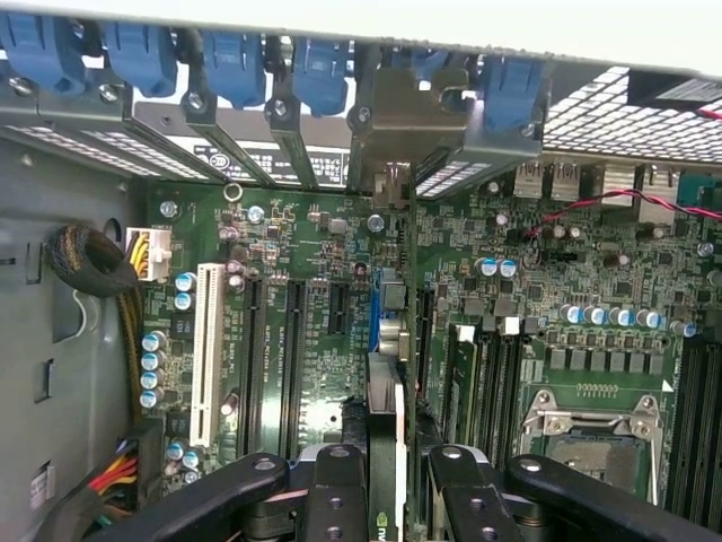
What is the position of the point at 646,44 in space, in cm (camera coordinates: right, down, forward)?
(4.5, -3.6, 6.9)

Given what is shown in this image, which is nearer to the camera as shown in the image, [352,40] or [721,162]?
[352,40]

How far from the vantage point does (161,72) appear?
9.4 cm

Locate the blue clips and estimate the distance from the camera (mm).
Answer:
[237, 57], 92 mm

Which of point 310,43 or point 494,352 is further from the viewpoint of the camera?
point 494,352

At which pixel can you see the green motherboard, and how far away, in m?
(542, 294), 0.223 m

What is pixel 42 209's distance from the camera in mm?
150

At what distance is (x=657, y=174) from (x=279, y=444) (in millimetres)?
215

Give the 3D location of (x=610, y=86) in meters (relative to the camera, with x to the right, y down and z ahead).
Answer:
(0.065, -0.049, 0.114)

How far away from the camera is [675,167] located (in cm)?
19.1

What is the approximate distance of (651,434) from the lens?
229 mm

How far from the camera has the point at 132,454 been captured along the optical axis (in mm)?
195

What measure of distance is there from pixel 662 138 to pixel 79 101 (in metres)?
0.18

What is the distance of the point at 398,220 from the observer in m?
0.22

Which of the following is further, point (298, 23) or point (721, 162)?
point (721, 162)

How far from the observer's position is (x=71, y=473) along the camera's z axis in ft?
0.58

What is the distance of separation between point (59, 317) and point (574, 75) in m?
0.18

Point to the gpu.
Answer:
(386,429)

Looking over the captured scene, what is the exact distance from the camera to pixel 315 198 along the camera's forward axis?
0.709 feet

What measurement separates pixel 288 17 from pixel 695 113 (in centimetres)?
11.5
